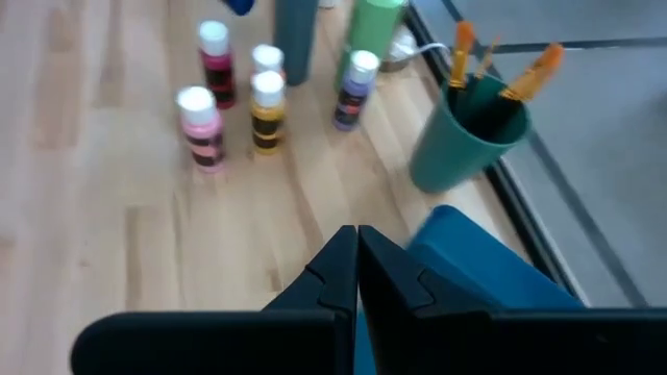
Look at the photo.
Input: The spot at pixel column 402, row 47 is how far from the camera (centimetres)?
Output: Roughly 47.8 centimetres.
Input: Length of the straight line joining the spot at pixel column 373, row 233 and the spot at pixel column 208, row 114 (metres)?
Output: The distance is about 0.233 metres.
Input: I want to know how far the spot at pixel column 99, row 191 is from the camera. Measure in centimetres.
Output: It's about 33.0 centimetres away.
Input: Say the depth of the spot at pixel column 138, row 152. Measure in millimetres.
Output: The spot at pixel column 138, row 152 sits about 356 millimetres away.
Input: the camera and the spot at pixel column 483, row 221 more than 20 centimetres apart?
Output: Yes
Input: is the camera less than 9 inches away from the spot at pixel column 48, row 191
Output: No
